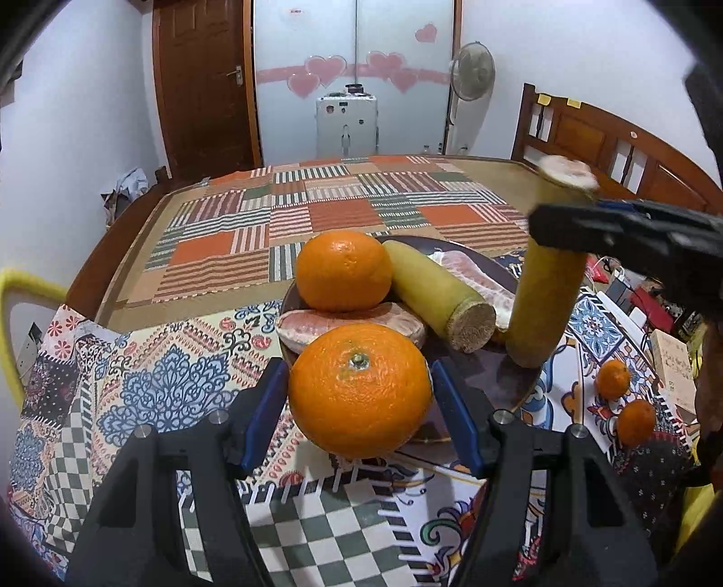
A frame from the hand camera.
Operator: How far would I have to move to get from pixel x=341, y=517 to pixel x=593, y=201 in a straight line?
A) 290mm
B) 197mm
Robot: B
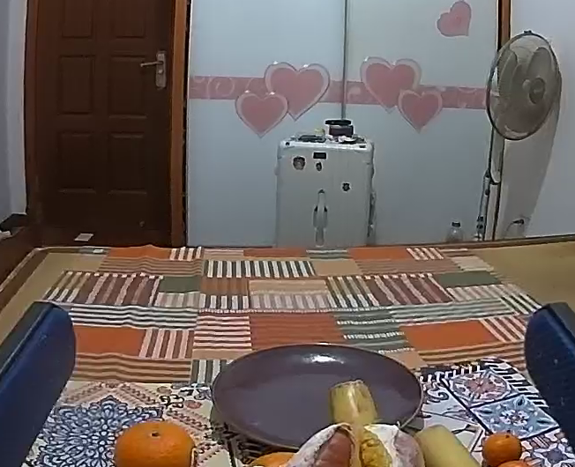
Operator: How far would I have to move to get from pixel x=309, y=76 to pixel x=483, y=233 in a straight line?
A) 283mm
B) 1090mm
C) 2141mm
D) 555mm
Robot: B
